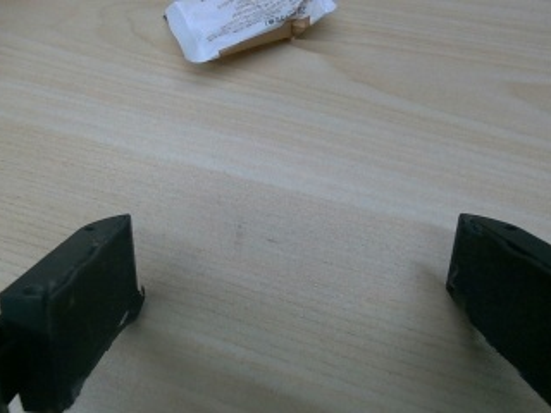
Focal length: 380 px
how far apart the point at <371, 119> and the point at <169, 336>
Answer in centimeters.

They're about 9.7 cm apart.

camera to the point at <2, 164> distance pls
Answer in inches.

That's 4.9 in.

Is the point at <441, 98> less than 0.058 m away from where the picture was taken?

No

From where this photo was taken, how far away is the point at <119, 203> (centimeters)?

11.8 cm or so.

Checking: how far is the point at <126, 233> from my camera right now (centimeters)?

8.0 cm or so.

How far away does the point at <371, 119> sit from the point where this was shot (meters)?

Estimated at 0.133 m.

